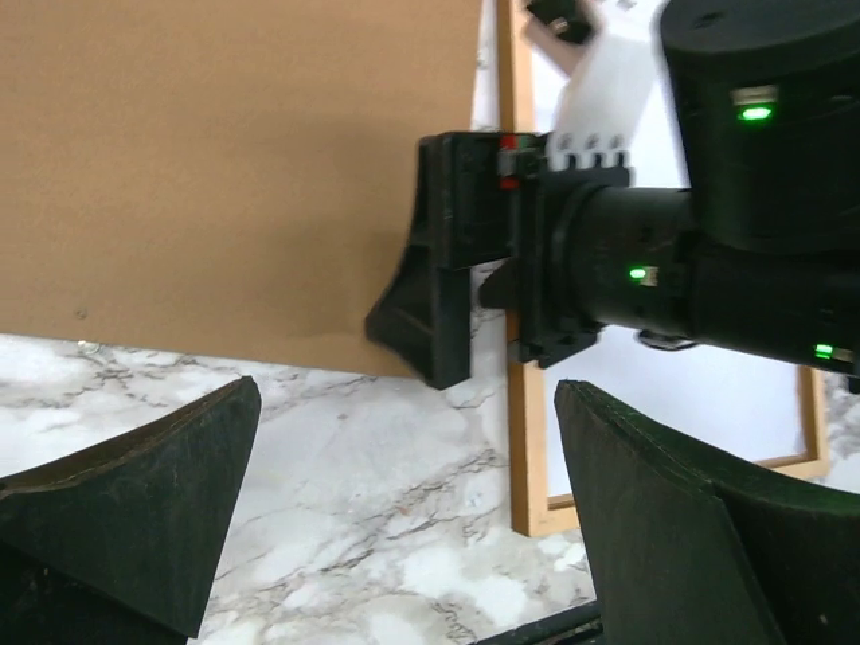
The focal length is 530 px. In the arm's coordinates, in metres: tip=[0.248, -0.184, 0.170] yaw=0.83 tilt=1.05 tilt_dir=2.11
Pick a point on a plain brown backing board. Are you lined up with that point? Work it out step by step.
Plain brown backing board: pixel (207, 155)
Going straight down, the gripper lands at: (294, 392)
Offset right in the picture ~ -0.050 m
Offset up in the picture ~ 0.125 m
Picture right, in the arm's axes = (cos(yaw), sin(yaw)) = (cos(0.83), sin(0.83)) = (0.675, 0.738)
Picture up, in the arm's axes = (-sin(yaw), cos(yaw)) = (-0.738, 0.675)
Move = offset right * picture right + offset up * picture up = -0.050 * (0.675, 0.738) + 0.125 * (-0.738, 0.675) = (-0.126, 0.047) m
Goal = tip + move = (0.248, -0.184) + (-0.126, 0.047) = (0.122, -0.137) m
Length of the move = sqrt((-0.126)**2 + 0.047**2) = 0.134 m
Lined up (within 0.02 m)? 0.134 >= 0.02, so no
